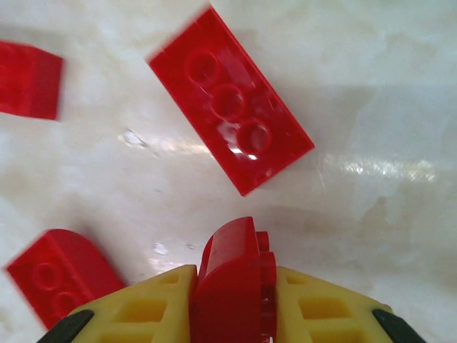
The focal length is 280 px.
Reading the image from left to right, which do you come to first, the small red lego at (x=31, y=71) or the long red lego at (x=243, y=121)?
Answer: the small red lego
To nest the small red lego at (x=31, y=71) onto the long red lego at (x=243, y=121), which horizontal direction must the small red lego at (x=31, y=71) move as the camera sees it: left or right?
Answer: right
